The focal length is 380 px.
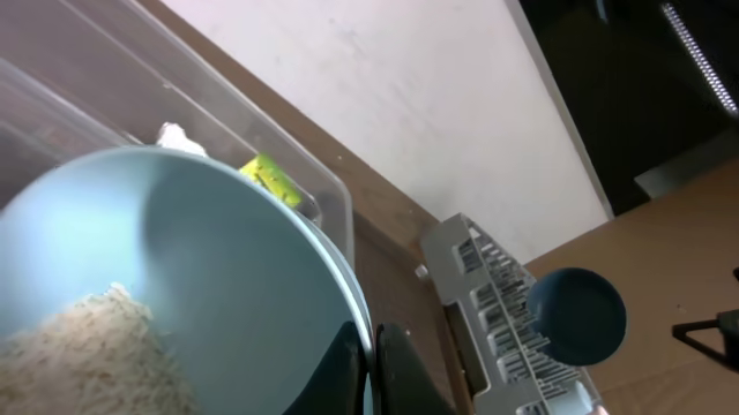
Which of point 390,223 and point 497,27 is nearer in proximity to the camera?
point 497,27

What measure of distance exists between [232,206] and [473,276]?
23.46 inches

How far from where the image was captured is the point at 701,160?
1.04 m

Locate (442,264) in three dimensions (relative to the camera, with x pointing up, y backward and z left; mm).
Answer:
(-106, -704, -132)

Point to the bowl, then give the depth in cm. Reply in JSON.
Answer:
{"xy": [221, 277], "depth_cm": 13.4}

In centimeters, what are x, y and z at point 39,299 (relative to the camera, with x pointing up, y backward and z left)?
(-3.0, -12.2, 10.9)

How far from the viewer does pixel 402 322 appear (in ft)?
1.70

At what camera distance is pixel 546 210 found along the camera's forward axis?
1.01 metres

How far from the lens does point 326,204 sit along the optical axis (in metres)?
0.37

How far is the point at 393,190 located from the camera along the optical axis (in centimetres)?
79.5

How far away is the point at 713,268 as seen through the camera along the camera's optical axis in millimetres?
944

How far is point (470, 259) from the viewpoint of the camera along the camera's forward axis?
2.225ft

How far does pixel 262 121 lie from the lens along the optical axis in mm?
323

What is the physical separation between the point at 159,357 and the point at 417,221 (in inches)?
27.58

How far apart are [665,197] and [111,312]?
1.35m

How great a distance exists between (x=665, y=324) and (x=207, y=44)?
1.20m

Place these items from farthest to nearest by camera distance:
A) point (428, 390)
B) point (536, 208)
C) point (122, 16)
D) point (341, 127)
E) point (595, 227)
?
1. point (595, 227)
2. point (536, 208)
3. point (341, 127)
4. point (122, 16)
5. point (428, 390)

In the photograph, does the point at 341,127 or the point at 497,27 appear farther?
the point at 341,127
